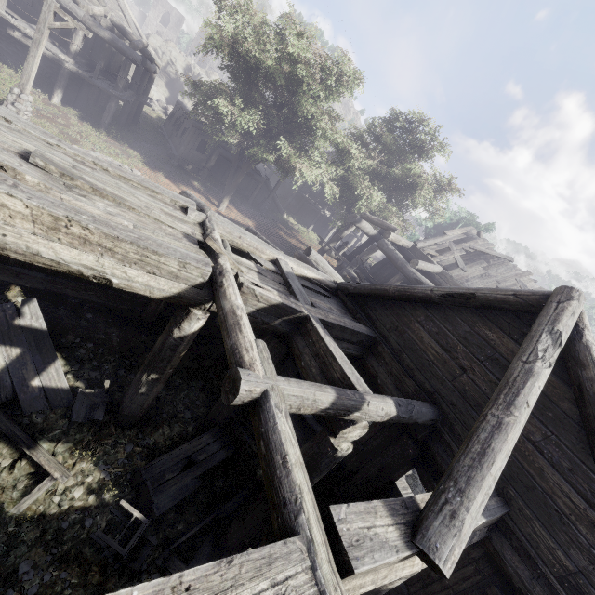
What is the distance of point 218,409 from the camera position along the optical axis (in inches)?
286

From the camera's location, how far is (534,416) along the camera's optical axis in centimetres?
500

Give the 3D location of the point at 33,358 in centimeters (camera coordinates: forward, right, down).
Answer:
(582, -515, 119)

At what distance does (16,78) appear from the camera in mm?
16094

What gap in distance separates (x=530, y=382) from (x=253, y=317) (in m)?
4.33

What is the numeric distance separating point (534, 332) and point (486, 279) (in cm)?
1292

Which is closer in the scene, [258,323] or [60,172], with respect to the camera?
[60,172]

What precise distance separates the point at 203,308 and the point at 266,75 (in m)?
16.9

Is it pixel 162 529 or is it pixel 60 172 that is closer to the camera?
pixel 60 172

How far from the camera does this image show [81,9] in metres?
15.5

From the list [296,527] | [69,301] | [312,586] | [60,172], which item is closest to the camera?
[312,586]

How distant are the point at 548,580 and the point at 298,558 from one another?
15.6 ft

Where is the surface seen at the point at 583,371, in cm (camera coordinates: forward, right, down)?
(461, 443, 114)

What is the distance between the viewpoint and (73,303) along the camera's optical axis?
708cm

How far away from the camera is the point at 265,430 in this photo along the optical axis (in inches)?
121

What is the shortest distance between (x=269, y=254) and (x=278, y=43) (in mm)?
16147

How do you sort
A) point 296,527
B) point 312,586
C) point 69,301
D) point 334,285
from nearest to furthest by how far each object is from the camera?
point 312,586, point 296,527, point 69,301, point 334,285

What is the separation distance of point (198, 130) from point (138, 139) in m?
4.20

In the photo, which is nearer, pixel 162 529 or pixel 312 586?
pixel 312 586

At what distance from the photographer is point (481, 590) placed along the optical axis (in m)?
4.96

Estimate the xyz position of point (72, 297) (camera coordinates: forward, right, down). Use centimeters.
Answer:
(711, -537, -1)

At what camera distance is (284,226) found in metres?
28.0

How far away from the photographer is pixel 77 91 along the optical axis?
60.4ft
